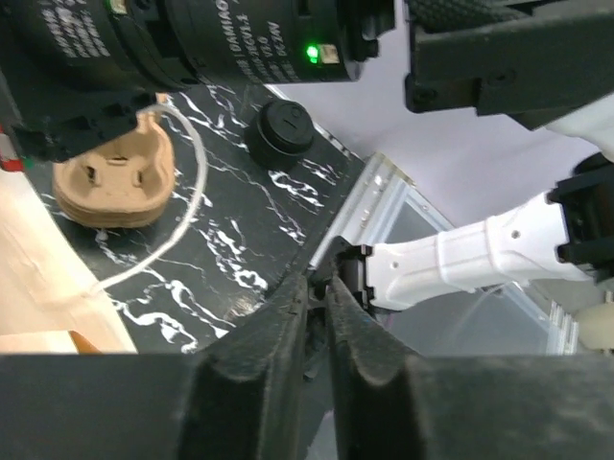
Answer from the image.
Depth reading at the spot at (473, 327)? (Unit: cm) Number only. 70.5
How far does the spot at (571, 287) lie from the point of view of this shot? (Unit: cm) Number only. 89.9
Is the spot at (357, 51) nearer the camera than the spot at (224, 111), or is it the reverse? spot at (357, 51)
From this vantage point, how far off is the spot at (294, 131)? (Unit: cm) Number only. 56.1
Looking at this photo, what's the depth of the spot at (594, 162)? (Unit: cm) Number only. 29.0
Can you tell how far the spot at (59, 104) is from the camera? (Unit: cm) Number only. 14.6
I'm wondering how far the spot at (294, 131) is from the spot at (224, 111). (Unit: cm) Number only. 11.0
